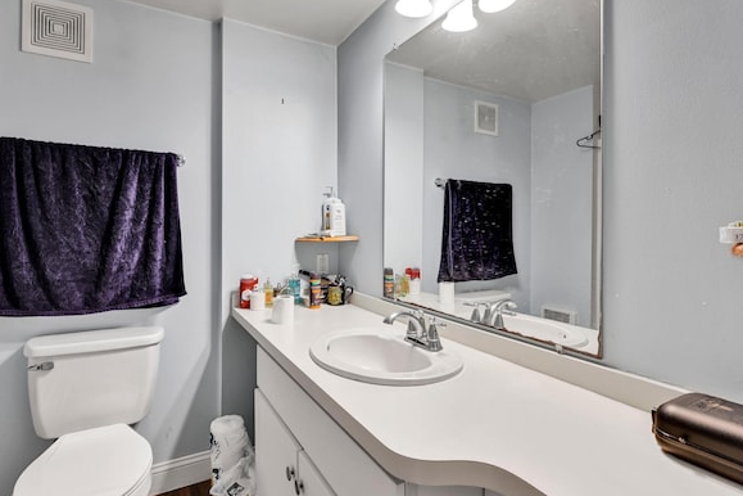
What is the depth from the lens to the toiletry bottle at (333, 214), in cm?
203.9
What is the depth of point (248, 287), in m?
1.835
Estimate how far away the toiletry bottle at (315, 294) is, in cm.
185.8
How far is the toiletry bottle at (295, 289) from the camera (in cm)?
197.2
